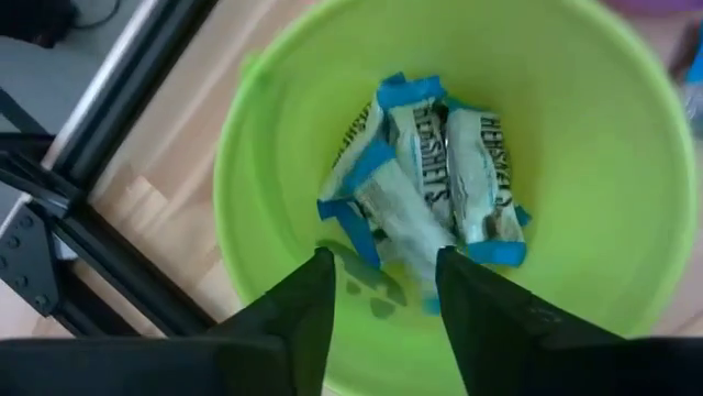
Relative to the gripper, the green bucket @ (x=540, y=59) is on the right.
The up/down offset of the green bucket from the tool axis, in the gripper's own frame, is six centimetres up.
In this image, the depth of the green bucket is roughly thirteen centimetres.
